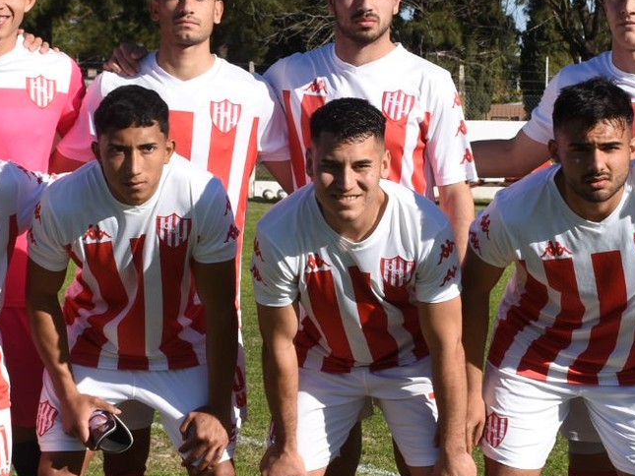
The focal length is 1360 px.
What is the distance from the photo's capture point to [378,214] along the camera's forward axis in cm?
399

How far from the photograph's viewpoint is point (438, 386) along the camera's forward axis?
3.98 meters

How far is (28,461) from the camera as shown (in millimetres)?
4717

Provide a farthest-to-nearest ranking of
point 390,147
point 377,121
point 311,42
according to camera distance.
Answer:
1. point 311,42
2. point 390,147
3. point 377,121

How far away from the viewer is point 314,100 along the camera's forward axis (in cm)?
466

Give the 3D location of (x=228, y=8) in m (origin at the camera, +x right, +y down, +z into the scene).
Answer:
(-2.16, -5.64, 33.64)

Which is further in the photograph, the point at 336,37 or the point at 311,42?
the point at 311,42

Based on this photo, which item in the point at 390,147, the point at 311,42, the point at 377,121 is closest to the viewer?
the point at 377,121

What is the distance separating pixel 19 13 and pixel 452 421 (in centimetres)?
211

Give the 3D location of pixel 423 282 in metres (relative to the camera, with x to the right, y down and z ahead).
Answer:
(0.31, 0.13, 3.95)

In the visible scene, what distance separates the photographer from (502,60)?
112 ft

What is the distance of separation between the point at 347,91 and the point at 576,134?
1.03m

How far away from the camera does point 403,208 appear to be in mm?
4003

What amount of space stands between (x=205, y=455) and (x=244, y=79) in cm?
134

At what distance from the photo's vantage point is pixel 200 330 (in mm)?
4257

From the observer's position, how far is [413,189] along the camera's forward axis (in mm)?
4572

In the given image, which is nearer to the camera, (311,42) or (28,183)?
(28,183)

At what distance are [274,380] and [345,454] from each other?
554 millimetres

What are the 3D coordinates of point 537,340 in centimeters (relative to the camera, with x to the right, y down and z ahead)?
(67, 31, 411)

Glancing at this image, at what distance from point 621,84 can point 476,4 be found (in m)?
30.0

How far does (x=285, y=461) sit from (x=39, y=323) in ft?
2.76

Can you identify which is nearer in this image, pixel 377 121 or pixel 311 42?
pixel 377 121

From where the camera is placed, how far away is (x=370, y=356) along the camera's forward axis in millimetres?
4114
